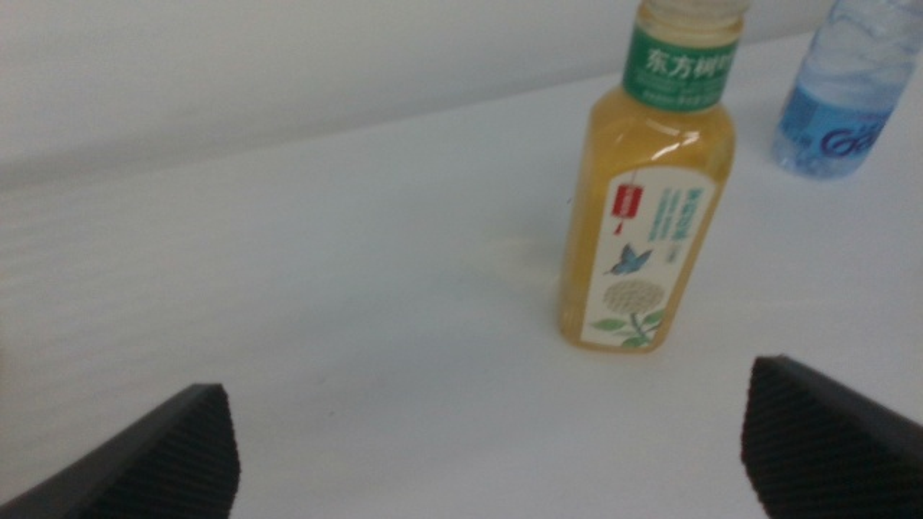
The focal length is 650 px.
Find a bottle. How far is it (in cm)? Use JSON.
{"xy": [658, 149], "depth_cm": 25.9}
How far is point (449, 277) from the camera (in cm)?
41.4
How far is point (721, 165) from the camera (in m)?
0.27
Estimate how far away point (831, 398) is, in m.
0.10
